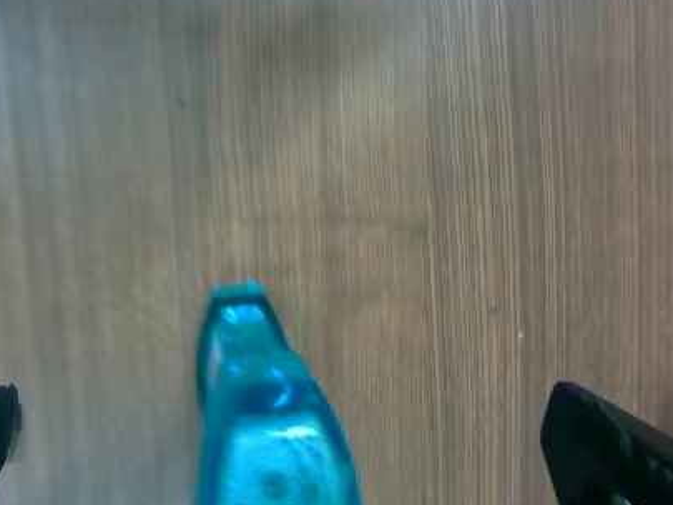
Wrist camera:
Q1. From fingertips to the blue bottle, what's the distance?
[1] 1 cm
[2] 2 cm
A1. [2] 2 cm

